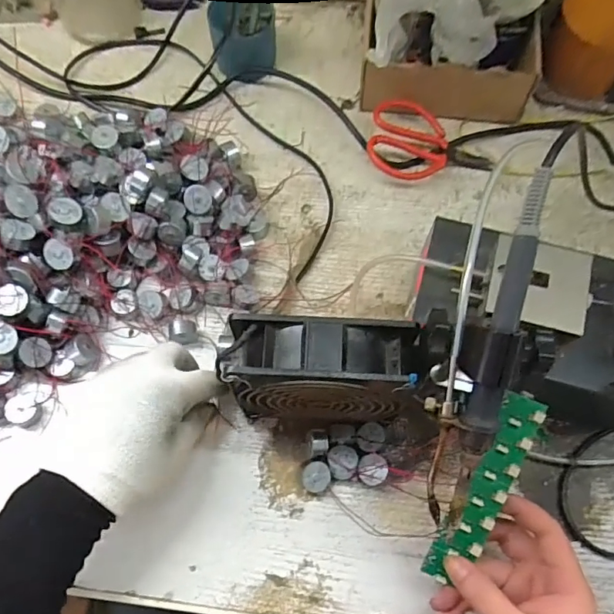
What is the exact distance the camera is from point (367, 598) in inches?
13.29

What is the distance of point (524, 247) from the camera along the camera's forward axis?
26.2 cm

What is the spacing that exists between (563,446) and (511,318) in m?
0.194

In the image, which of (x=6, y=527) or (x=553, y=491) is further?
(x=553, y=491)

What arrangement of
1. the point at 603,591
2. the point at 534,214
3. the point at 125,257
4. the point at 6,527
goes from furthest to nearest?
1. the point at 125,257
2. the point at 603,591
3. the point at 6,527
4. the point at 534,214

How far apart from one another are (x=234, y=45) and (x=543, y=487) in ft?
1.640

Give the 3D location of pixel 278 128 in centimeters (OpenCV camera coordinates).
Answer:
(-2.9, -17.5, 53.3)

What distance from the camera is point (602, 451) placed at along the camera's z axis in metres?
0.388

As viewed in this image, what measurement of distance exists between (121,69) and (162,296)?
10.70 inches

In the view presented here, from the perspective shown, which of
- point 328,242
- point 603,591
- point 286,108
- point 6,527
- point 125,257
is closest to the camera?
point 6,527

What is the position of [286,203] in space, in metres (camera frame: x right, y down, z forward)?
(-0.020, -0.095, 0.492)

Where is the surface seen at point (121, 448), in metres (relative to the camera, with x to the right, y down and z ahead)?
(-0.117, 0.089, 0.299)

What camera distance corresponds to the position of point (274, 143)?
517 millimetres

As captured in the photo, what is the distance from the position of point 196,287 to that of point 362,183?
7.49 inches

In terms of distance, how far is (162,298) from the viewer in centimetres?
42.7

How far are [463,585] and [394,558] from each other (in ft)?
0.221

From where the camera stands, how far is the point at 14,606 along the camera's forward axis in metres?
0.282

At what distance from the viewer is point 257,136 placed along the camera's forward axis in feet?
1.697

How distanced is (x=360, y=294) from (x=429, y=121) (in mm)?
192

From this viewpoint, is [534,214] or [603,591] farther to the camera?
[603,591]

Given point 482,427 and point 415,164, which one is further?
point 415,164

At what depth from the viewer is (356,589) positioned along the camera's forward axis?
340 mm

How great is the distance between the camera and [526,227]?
0.852 feet
